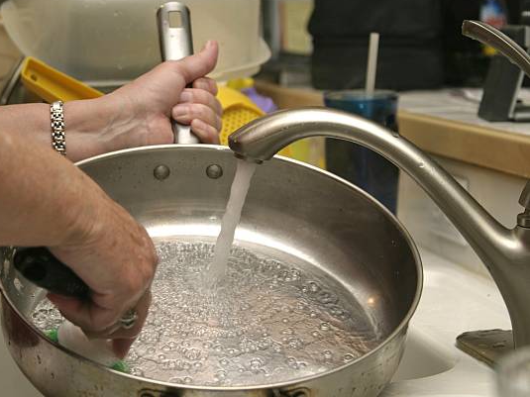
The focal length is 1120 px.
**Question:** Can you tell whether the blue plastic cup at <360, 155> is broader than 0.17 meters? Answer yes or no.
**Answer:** No

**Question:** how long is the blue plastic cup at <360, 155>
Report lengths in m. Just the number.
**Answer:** 0.16

